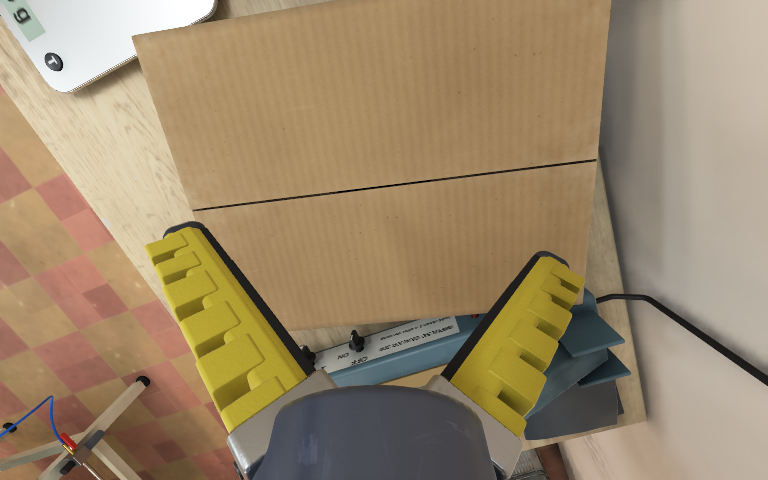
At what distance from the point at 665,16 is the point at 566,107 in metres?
0.098

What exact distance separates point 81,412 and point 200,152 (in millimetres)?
2400

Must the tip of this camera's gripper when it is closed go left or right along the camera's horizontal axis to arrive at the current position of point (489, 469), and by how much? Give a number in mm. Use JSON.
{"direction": "right", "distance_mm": 23}

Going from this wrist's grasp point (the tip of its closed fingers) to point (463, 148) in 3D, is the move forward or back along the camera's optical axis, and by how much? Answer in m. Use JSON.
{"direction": "forward", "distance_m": 0.127}

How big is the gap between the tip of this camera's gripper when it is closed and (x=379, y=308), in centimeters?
19.1

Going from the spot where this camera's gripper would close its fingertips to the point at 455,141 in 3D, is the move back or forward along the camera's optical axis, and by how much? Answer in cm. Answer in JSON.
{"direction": "forward", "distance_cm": 12.6}

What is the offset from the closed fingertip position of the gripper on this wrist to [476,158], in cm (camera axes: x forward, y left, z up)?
(13.0, -7.7, 7.1)

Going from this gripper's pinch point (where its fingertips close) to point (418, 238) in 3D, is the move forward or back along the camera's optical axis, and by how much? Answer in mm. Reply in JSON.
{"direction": "forward", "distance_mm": 155}

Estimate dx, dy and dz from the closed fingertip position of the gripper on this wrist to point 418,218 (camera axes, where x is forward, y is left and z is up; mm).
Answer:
(149, -33, 25)

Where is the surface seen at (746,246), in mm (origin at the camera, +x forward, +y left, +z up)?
(240, -276, -5)

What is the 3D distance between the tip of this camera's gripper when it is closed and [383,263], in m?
0.165

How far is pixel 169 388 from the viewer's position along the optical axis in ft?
5.534

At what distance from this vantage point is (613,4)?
0.277m

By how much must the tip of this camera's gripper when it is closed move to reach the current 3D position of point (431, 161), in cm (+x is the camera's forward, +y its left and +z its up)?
(13.2, -4.1, 6.9)

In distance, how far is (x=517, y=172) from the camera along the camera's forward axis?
25.5 centimetres

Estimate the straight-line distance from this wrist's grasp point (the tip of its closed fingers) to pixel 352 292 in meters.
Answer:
0.183

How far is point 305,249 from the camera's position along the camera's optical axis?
0.285 meters

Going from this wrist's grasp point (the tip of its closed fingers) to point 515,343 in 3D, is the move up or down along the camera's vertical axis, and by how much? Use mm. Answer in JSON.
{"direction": "down", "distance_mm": 22}

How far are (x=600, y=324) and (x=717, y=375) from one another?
118 mm

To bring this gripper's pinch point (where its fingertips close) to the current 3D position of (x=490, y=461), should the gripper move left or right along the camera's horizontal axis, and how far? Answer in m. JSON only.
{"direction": "right", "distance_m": 0.024}
